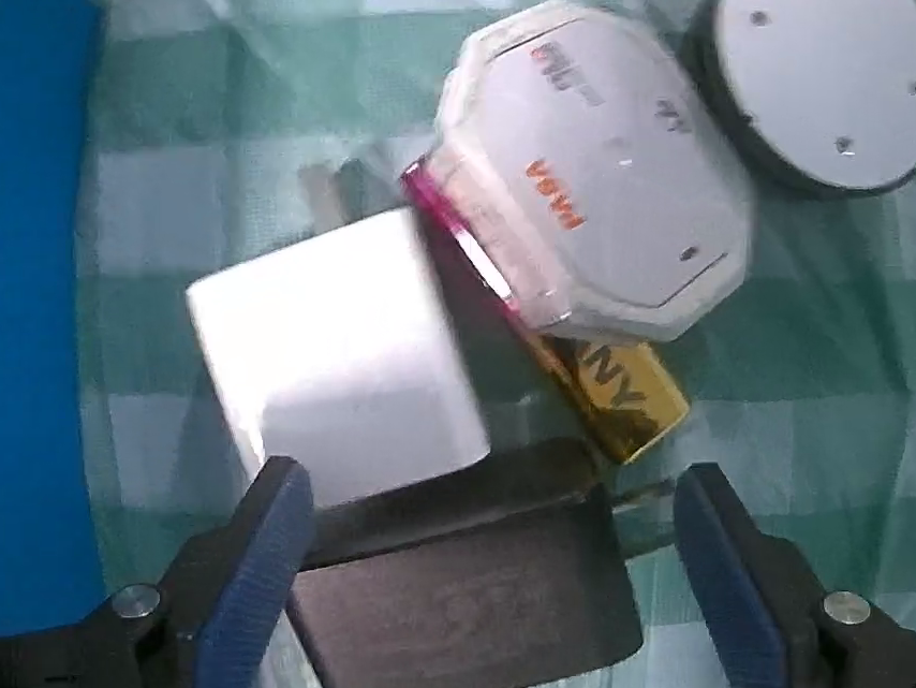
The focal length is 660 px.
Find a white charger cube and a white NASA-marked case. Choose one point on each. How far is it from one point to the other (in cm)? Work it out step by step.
White charger cube: pixel (339, 364), depth ≈ 11.8 cm
White NASA-marked case: pixel (595, 179), depth ≈ 11.4 cm
Offset in the image plane ≈ 5.6 cm
Depth offset = 11.8 − 11.4 = 0.4 cm
Straight-line distance = √(offset in the image plane² + depth offset²) = √(5.6² + 0.4²) = 5.6 cm
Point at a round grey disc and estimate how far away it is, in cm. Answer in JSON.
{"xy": [827, 62], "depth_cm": 11.5}
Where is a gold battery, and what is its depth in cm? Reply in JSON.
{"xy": [622, 401], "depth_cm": 13.6}
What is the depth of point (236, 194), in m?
0.142
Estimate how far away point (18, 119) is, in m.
0.112
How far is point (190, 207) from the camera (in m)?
0.142
